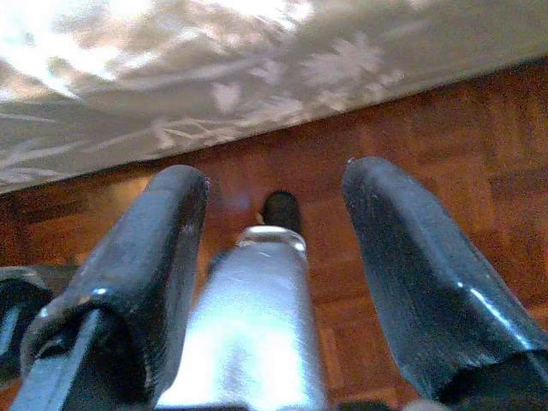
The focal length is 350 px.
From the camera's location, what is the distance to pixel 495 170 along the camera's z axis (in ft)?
2.250

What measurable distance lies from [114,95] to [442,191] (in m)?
0.625

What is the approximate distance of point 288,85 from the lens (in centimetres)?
38.0

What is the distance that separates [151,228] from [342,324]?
0.704 metres

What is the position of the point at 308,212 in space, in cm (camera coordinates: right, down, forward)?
(7.5, 2.2, 68.6)

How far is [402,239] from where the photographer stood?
0.066m

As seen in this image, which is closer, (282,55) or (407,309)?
(407,309)

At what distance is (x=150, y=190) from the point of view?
0.076m

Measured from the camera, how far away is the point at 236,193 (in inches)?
26.78

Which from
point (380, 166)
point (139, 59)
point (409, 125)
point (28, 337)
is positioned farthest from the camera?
point (409, 125)

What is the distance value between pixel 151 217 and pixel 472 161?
29.73 inches

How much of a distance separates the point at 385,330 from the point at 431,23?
34.1cm

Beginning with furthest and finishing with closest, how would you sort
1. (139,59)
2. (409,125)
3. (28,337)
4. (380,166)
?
(409,125), (139,59), (380,166), (28,337)

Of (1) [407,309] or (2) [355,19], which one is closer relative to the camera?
(1) [407,309]

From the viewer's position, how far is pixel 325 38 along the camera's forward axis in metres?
0.305

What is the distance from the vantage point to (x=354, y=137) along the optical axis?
0.670 m

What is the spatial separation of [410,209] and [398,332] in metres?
0.026

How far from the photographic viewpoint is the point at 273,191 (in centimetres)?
68.0

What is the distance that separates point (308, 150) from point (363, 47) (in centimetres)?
33.8

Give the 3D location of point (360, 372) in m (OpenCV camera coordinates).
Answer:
(0.187, 0.356, 0.710)

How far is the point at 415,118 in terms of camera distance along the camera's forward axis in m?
0.669

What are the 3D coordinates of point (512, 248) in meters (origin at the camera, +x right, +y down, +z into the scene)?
(0.500, 0.098, 0.703)

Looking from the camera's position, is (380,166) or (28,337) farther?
(380,166)
